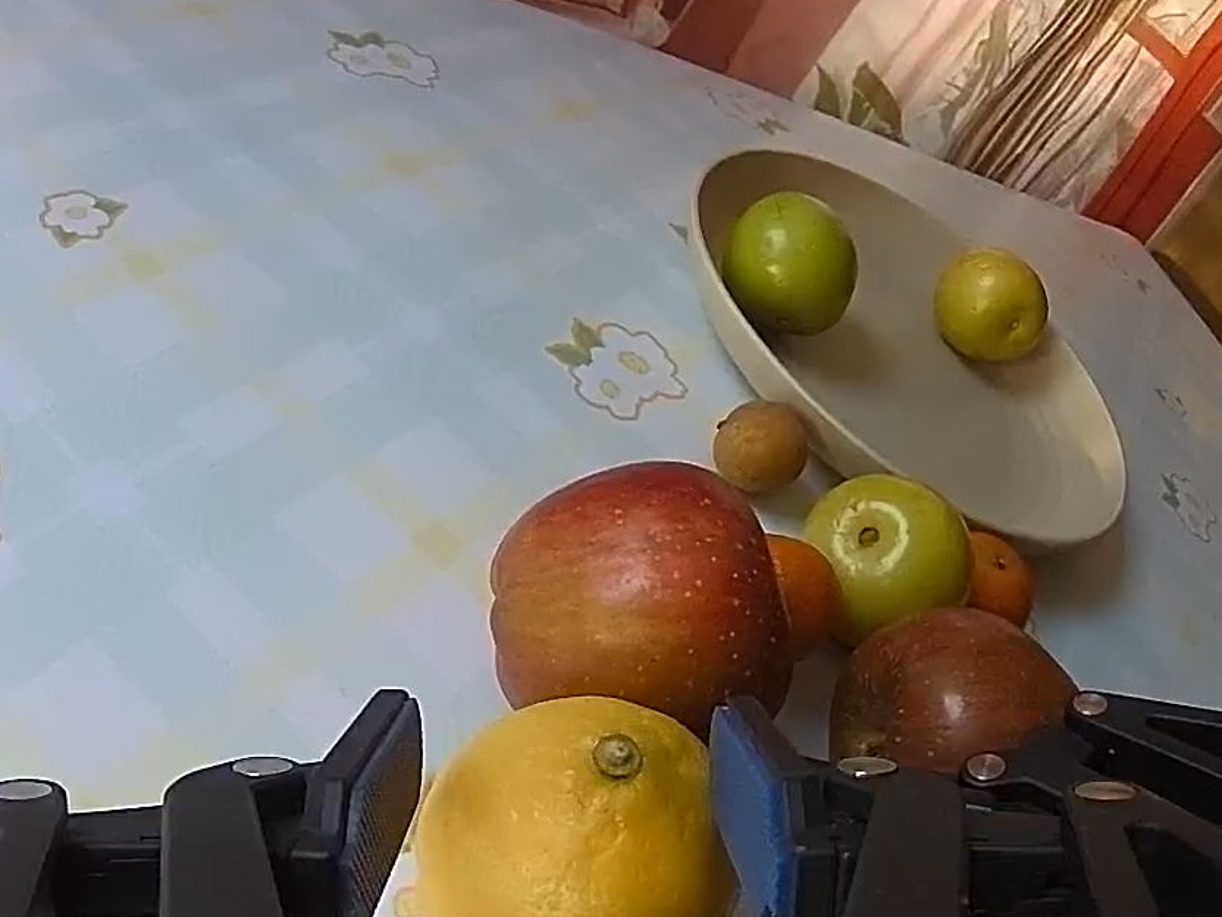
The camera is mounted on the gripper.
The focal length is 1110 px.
Which vertical edge of the frame is the closest one to the beige plate at x=1018, y=448, right or left?
=> right
If pixel size alone were used to judge real size, would that method underestimate or overestimate the green fruit at x=789, y=262 relative to the red apple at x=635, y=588?
=> underestimate
If I push the beige plate at x=1018, y=448 from its left side, will it move toward the centre or away from the centre of the photo?
=> away from the centre
